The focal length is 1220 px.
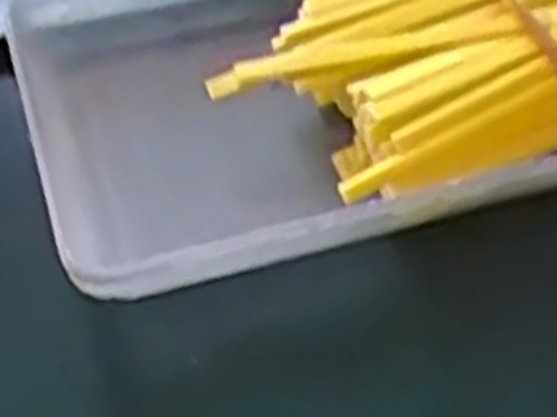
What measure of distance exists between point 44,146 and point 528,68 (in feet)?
0.36

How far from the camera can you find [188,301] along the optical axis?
0.26 metres

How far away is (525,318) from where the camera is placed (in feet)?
0.85

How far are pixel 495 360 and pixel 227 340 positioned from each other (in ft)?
0.19

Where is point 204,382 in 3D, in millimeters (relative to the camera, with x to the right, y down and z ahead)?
(-16, 37, 260)

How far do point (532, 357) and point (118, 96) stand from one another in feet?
0.37

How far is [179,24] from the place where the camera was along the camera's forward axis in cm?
29.6

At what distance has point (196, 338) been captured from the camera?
10.40 inches

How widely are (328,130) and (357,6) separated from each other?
2.9 cm

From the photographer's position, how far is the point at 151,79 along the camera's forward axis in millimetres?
293

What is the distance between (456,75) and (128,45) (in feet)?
0.26

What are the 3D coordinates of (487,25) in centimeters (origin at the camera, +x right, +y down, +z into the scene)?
(4.7, -4.1, 27.2)

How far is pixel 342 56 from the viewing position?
0.27m

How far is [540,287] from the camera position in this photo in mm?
261

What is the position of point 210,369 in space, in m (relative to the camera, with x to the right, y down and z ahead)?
(-0.014, 0.034, 0.261)

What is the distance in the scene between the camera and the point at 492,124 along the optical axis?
0.26 metres

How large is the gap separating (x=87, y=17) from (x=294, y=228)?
0.265ft

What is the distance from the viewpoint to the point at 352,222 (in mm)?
252
